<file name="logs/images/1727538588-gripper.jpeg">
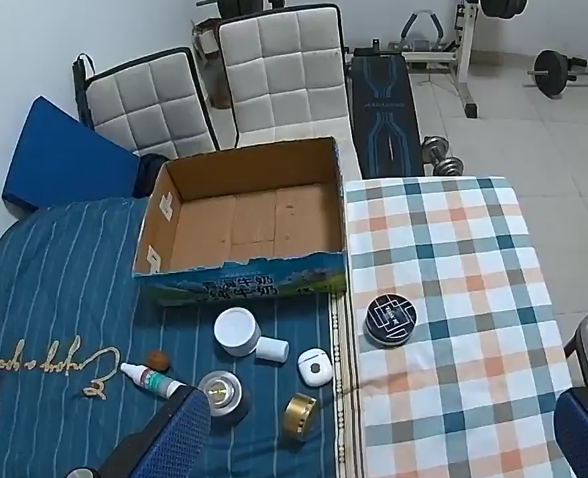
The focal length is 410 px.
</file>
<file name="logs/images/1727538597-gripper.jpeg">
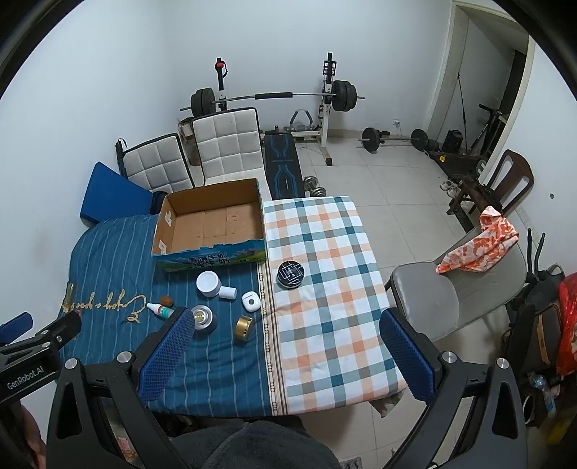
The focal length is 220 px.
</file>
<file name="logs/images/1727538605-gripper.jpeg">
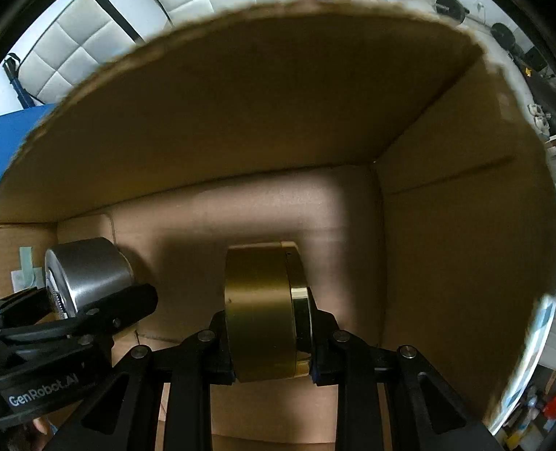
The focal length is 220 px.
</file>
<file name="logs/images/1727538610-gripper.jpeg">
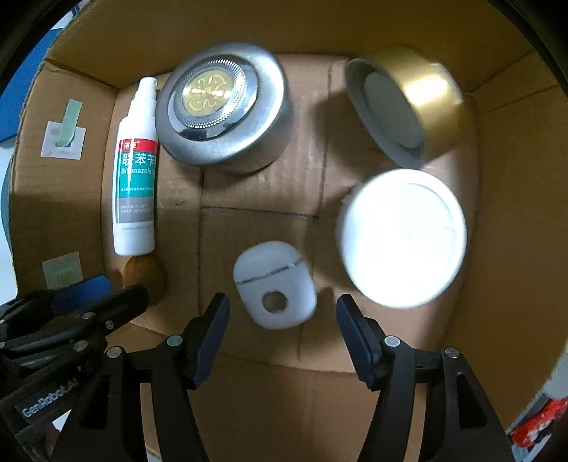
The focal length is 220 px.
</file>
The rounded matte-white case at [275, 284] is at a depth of one hundred thirty millimetres.
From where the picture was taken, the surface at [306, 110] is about one hundred nine millimetres away.
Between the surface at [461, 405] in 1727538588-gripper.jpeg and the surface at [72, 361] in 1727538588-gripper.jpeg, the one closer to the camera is the surface at [461, 405] in 1727538588-gripper.jpeg.
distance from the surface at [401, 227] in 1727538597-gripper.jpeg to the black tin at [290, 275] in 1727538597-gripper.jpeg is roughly one thousand three hundred ninety-four millimetres
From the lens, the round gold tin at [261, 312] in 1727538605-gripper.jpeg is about seventy millimetres away.
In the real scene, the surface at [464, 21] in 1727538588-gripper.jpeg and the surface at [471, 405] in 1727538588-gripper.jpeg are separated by two thousand fifteen millimetres, point to point.
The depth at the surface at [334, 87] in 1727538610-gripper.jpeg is one hundred three millimetres.
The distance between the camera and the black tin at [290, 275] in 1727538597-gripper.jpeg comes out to five hundred ninety-eight millimetres.
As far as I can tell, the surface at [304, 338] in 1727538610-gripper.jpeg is one hundred thirty-seven millimetres from the camera.
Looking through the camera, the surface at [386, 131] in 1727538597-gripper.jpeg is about two thousand three hundred one millimetres away.
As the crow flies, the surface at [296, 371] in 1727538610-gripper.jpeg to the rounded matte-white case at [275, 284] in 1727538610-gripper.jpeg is seventy-nine millimetres.
